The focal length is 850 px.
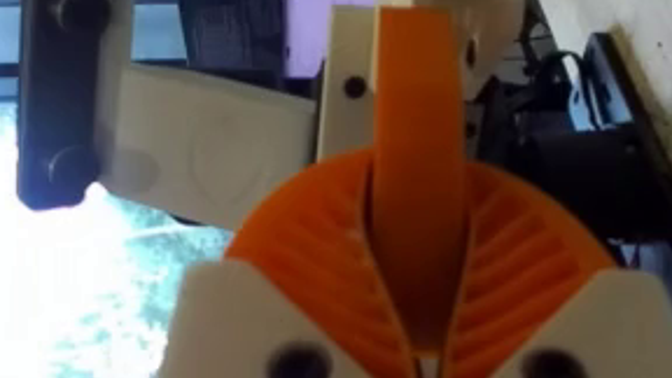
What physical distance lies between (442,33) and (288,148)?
0.175m

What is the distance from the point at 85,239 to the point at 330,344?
2725 mm

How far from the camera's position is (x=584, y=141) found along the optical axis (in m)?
0.462

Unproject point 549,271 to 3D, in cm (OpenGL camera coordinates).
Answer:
(3.4, -1.3, -13.6)

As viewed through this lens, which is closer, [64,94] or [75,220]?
[64,94]

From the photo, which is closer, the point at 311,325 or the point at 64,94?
the point at 311,325

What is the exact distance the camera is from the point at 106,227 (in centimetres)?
276.0

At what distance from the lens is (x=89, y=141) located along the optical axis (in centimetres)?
35.3

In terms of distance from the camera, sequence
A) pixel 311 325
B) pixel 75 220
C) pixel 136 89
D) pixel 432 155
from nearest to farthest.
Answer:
pixel 311 325, pixel 432 155, pixel 136 89, pixel 75 220

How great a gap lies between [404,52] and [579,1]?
43.2 cm

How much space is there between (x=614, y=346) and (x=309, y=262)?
0.158 ft

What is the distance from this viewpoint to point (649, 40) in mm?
455

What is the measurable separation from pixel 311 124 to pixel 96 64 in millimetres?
91

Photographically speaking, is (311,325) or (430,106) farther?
(430,106)

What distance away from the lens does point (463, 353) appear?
0.125 m

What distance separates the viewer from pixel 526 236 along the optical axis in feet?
0.476

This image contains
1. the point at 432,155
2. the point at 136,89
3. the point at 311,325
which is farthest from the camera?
the point at 136,89

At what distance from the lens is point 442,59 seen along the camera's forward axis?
0.162 meters

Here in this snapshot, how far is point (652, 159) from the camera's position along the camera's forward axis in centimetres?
44.2

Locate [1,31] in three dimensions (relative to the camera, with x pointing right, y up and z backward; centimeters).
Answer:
(-118.1, 56.3, -309.4)

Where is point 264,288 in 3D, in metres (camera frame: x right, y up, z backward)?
(-0.010, -0.015, -0.128)

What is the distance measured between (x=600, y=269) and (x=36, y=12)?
0.270 meters

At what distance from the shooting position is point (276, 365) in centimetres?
11.7
